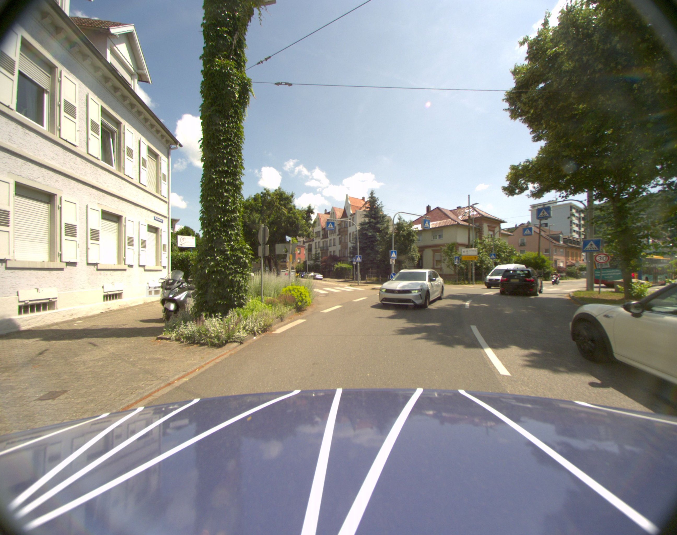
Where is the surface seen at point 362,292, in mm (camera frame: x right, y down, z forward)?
(1562, 1481, 16035)

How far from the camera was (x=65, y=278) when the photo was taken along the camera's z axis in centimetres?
693

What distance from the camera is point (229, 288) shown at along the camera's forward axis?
568 cm

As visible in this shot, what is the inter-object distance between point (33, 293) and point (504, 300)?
1688cm

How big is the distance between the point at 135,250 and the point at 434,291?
1256 cm

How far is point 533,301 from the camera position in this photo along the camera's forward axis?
442 inches

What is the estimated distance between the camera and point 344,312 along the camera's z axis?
8969 mm

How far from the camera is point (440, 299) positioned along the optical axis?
37.3 feet

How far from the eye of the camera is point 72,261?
707cm

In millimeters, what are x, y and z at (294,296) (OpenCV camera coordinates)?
(-1659, 946, 8627)

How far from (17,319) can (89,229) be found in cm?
313

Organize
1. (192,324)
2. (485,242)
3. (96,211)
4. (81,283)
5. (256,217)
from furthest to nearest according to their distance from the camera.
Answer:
(485,242)
(256,217)
(96,211)
(81,283)
(192,324)

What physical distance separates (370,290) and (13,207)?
1556 cm

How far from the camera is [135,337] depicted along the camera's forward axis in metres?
5.82

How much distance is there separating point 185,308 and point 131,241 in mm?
5316

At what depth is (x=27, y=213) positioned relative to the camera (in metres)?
6.10

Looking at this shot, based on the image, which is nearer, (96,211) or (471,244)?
(96,211)

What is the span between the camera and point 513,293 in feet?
49.6

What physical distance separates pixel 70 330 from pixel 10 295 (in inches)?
55.1

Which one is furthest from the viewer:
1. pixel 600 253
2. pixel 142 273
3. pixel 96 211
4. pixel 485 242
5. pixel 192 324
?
pixel 485 242

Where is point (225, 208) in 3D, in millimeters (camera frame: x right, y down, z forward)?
(-2740, -1477, 5715)

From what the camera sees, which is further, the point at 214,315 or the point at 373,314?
the point at 373,314

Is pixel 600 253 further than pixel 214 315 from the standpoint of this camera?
Yes
